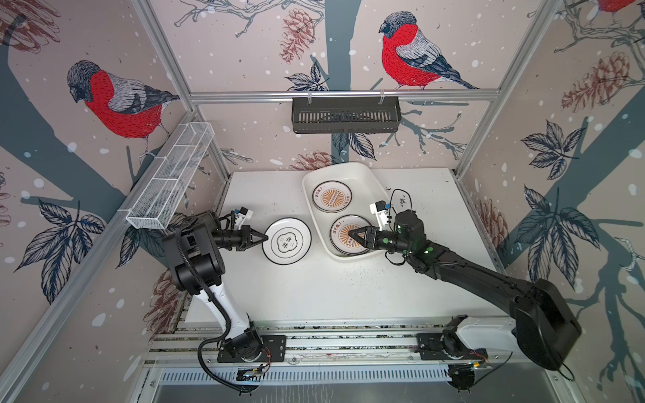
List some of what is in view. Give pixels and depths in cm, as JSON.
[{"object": "black thin cable", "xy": [503, 365], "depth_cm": 71.3}, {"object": "horizontal aluminium frame bar", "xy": [472, 95], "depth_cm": 94.1}, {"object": "white wire mesh shelf", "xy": [153, 209], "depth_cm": 70.9}]
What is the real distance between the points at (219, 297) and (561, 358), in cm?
66.3
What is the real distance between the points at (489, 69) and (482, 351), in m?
0.95
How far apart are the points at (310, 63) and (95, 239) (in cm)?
81.9
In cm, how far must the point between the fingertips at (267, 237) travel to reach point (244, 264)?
12.4
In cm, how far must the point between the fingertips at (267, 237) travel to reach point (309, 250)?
16.6
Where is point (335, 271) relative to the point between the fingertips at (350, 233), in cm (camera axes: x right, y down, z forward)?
-4.8, 16.4, 12.4
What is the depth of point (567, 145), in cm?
67.2
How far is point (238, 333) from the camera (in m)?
0.64
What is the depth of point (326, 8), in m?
0.77
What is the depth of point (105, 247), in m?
0.58
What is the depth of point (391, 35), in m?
0.82
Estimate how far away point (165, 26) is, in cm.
78.2
